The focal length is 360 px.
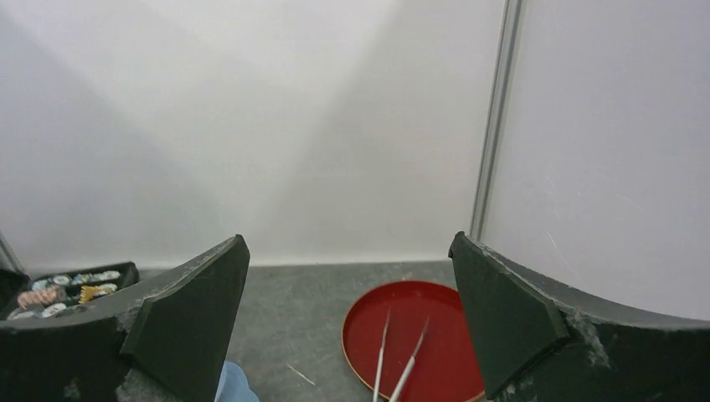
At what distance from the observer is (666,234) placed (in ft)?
1.177

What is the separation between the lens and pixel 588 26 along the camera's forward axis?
472mm

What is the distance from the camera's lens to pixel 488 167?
31.61 inches

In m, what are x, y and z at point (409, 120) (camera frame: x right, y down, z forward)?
(0.120, -0.176, 0.776)

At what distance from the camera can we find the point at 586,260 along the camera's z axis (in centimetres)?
48.4

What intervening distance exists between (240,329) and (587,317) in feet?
2.509

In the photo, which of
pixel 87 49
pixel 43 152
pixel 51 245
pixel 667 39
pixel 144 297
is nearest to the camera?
pixel 144 297

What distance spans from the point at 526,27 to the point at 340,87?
35.9 cm

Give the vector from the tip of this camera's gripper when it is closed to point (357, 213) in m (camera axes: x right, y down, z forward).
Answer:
(0.011, 0.009, 0.732)

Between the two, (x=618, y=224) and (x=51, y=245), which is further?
(x=51, y=245)

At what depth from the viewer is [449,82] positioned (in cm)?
74.0

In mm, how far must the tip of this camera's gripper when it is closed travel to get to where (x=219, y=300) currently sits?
55

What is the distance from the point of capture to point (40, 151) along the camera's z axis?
2.636 ft

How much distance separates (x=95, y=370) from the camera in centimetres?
6.2

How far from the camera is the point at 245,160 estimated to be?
819 mm

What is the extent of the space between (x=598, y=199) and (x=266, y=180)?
2.106 ft

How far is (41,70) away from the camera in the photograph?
2.378 feet

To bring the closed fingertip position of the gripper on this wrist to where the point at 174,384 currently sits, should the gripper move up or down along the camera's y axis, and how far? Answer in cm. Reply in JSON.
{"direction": "down", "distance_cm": 2.8}

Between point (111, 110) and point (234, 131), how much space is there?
0.850ft

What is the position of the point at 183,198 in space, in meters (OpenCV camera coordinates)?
(-0.404, -0.010, 0.861)

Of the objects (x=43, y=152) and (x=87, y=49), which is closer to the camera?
(x=87, y=49)

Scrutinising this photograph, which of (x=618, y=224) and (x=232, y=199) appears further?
(x=232, y=199)

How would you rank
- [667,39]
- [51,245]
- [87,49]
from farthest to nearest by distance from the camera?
[51,245], [87,49], [667,39]

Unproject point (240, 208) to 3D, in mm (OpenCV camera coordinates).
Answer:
(-272, 16, 875)

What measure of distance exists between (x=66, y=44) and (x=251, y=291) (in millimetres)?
624

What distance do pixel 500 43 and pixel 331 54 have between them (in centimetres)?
33.1

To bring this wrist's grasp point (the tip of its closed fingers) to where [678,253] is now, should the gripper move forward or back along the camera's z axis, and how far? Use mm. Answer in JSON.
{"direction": "forward", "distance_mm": 197}
